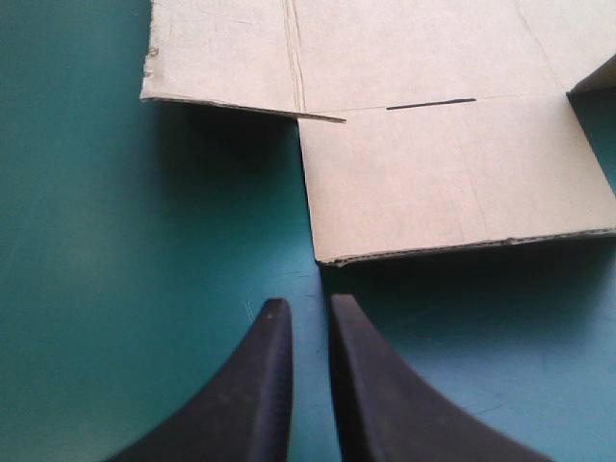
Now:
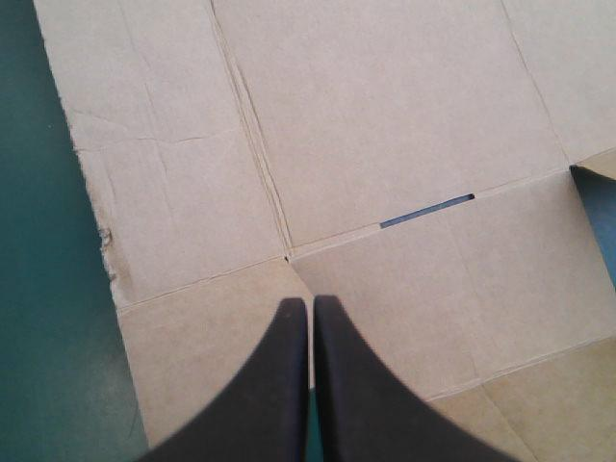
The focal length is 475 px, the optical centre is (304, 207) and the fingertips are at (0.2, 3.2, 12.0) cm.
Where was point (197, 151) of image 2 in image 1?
[244, 30]
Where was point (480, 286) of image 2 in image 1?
[474, 166]
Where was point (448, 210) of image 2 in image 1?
[449, 106]
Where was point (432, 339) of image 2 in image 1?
[421, 199]
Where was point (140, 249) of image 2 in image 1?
[177, 65]
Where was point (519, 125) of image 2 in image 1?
[520, 61]
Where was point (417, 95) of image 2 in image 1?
[434, 34]
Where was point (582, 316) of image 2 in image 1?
[578, 208]
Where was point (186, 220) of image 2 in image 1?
[220, 62]
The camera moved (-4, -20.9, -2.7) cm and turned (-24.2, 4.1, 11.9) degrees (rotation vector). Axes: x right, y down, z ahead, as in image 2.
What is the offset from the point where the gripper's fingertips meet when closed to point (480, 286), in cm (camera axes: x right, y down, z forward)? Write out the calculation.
In image 1: (474, 166)
Lens distortion: small
Corrected for the turn = (474, 166) rotated by (24.2, -4.1, -11.9) degrees = (423, -90)
Parallax in y = -90 - 286 = -376 px
Pixels from centre = -90 - 207 = -297 px
Depth = (focal length * move down - pixels from centre * move ahead) / parallax = (475 * (-20.9) - (-297) * (-2.7)) / (-376) = (-9927.5 - 801.9) / (-376) = -10729.4 / (-376) = 28.5 cm
Right of the camera = (x - centre x) * depth / focal length = (480 - 304) * 28.5 / 475 = 10.6 cm
Down from the camera = (y - centre y) * depth / focal length = (286 - 207) * 28.5 / 475 = 4.7 cm
From the fingertips = (right, down, depth) - fingertips = (10.6, 4.7, 28.5) - (0.2, 3.2, 12.0) = (10.4, 1.5, 16.5) cm
Is that point where the fingertips would close? no
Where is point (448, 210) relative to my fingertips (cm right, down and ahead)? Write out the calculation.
In image 1: (449, 106)
Lens distortion: small
Corrected for the turn = (449, 106) rotated by (24.2, -4.1, -11.9) degrees = (388, -168)
Parallax in y = -168 - 210 = -378 px
Pixels from centre = -168 - 207 = -375 px
Depth = (focal length * move down - pixels from centre * move ahead) / parallax = (475 * (-20.9) - (-375) * (-2.7)) / (-378) = (-9927.5 - 1012.5) / (-378) = -10940 / (-378) = 28.9 cm
Right of the camera = (x - centre x) * depth / focal length = (448 - 304) * 28.9 / 475 = 8.8 cm
Down from the camera = (y - centre y) * depth / focal length = (210 - 207) * 28.9 / 475 = 0.2 cm
From the fingertips = (right, down, depth) - fingertips = (8.8, 0.2, 28.9) - (0.2, 3.2, 12.0) = (8.6, -3.0, 16.9) cm
Is that point where the fingertips would close? no
